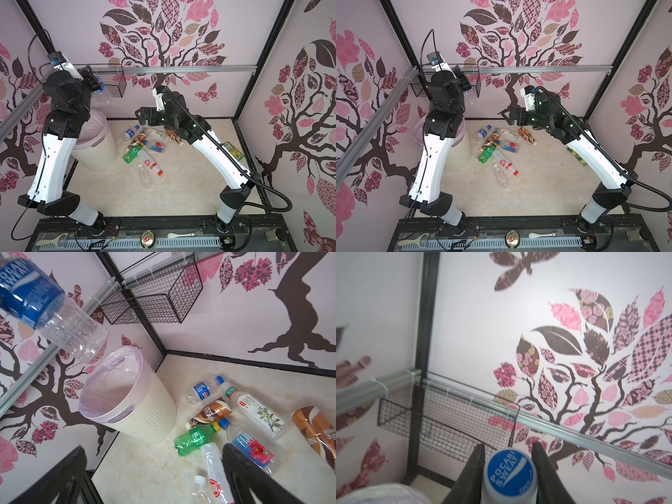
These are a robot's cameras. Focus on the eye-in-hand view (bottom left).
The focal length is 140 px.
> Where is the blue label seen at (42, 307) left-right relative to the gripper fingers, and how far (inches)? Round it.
Left: 5 in
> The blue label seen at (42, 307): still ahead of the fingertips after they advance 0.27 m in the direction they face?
No
